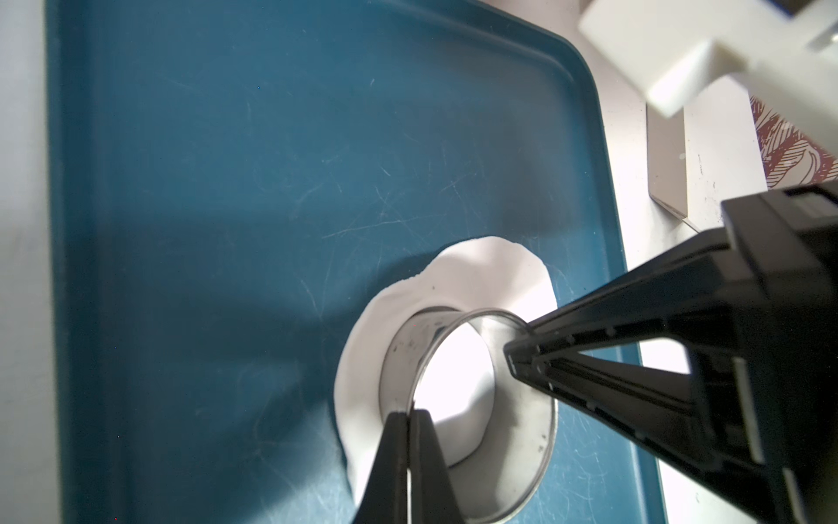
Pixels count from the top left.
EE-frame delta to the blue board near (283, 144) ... 4.9 cm to the left, 7.3 cm up and 5.5 cm forward
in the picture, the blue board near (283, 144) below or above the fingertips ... above
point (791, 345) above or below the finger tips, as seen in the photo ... above
